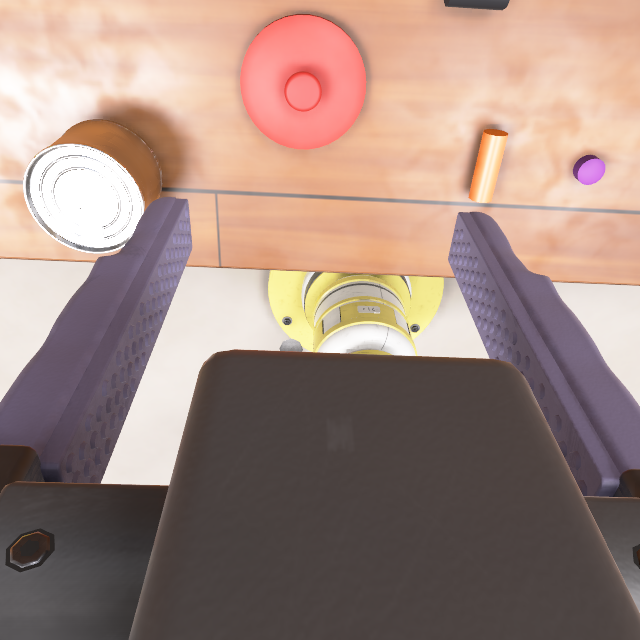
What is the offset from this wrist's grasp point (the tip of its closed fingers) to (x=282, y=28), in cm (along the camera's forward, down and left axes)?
(13.9, -13.7, 2.2)

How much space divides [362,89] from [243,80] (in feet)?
0.23

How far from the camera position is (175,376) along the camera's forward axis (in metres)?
1.49

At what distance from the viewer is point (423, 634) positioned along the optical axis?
31mm

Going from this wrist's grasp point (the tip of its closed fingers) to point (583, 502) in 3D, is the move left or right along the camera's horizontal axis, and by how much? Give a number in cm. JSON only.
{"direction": "right", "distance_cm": 1.8}

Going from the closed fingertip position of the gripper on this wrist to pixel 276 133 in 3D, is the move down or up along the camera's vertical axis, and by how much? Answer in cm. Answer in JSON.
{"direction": "up", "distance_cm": 8.9}

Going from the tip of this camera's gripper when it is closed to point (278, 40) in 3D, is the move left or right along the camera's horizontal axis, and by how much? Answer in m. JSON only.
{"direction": "left", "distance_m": 0.025}

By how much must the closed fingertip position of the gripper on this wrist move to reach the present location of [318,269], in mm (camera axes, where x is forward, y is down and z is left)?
(239, -10, 2)

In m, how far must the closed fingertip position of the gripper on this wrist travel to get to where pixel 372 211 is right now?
0.22

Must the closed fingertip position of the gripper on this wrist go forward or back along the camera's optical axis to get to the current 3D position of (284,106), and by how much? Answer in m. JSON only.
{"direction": "forward", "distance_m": 0.162}

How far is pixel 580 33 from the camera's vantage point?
31.6 centimetres

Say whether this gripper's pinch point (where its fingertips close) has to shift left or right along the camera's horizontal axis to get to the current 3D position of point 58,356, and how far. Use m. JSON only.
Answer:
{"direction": "left", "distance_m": 0.048}

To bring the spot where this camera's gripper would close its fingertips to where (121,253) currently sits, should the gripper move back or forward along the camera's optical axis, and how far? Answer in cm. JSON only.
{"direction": "back", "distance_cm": 3.7}

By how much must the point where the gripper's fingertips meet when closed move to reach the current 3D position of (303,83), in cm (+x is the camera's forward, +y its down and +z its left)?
(14.3, -10.8, 1.0)

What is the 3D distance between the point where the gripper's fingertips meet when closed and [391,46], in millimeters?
207

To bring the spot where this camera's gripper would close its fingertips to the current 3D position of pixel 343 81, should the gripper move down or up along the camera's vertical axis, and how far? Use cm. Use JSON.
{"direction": "up", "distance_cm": 11.4}

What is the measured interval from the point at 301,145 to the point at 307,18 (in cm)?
7.1

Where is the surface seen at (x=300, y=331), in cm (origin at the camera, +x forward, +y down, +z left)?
(135.2, 2.9, 4.9)

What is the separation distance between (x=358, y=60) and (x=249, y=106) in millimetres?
71

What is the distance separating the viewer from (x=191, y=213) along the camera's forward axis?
37.8cm
